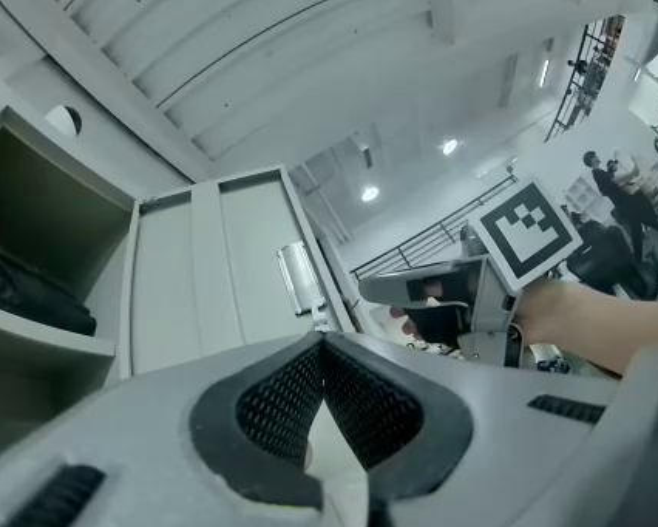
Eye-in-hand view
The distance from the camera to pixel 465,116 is 4.13m.
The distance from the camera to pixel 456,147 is 4.94m.
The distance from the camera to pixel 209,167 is 1.30m.
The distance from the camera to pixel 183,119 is 1.05m.
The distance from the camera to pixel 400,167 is 5.01m.
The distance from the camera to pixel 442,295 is 0.19m.
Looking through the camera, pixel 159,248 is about 0.29m away.
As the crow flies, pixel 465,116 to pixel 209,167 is 5.43m.
